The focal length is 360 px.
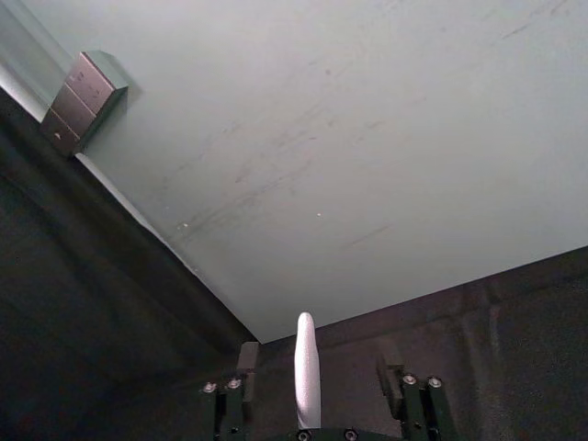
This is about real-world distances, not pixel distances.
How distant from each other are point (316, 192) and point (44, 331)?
68.2cm

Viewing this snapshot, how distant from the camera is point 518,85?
0.54 m

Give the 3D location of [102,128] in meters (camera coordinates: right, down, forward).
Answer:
(-0.437, -0.212, 0.821)

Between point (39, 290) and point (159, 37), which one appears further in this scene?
point (39, 290)

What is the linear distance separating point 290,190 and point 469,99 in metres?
0.36

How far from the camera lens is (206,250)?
3.037ft

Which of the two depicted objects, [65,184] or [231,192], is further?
[65,184]

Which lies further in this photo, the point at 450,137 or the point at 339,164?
the point at 339,164

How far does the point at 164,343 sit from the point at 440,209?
0.75 m

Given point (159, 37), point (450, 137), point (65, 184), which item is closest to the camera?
point (450, 137)

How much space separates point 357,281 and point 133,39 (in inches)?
26.52

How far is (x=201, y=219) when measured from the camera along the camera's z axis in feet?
2.87

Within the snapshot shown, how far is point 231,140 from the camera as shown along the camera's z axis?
0.73m

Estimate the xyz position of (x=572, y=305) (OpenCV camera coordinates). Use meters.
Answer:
(0.216, 0.066, 0.277)

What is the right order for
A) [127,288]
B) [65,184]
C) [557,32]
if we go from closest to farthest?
[557,32]
[65,184]
[127,288]

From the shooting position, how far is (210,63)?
0.66m

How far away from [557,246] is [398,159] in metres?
0.33

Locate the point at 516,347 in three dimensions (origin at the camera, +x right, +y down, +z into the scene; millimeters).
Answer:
(176, 100, 282)

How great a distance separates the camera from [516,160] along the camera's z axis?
1.930 ft

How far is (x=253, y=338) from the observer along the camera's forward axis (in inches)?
40.57

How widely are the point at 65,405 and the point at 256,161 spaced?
69.4cm

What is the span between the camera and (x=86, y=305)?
86.1cm

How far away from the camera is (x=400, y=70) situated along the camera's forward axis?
1.874ft
